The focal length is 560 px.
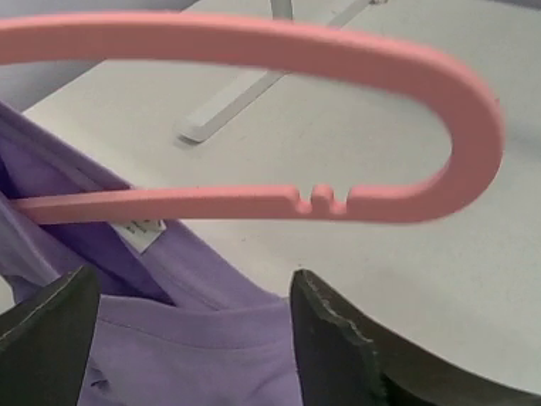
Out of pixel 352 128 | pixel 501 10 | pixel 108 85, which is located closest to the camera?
pixel 352 128

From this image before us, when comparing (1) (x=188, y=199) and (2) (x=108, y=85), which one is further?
(2) (x=108, y=85)

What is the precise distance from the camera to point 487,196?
492 mm

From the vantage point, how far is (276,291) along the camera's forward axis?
0.460m

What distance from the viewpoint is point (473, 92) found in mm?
170

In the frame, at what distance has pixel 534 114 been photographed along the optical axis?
1.813 feet

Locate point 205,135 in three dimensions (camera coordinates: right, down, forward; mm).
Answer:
(-74, -75, 621)

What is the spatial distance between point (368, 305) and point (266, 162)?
0.664ft

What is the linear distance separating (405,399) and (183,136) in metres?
0.586

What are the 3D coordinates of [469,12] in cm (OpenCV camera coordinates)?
(23.8, -23.0, 70.1)

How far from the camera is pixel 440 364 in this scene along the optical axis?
0.090 metres

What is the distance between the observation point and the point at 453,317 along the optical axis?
41.6 cm

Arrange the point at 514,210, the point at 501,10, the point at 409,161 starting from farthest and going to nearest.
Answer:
1. the point at 501,10
2. the point at 409,161
3. the point at 514,210

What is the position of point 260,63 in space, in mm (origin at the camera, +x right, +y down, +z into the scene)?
(-4, -45, 182)

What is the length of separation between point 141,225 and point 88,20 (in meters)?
0.109

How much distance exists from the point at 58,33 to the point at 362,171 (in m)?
0.391

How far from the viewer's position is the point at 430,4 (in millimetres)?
730

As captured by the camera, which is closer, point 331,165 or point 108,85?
point 331,165

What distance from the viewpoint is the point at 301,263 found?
0.476 m

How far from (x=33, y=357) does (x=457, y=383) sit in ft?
0.226

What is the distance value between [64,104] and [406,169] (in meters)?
0.470

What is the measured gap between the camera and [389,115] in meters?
0.593

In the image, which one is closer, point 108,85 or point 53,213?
point 53,213
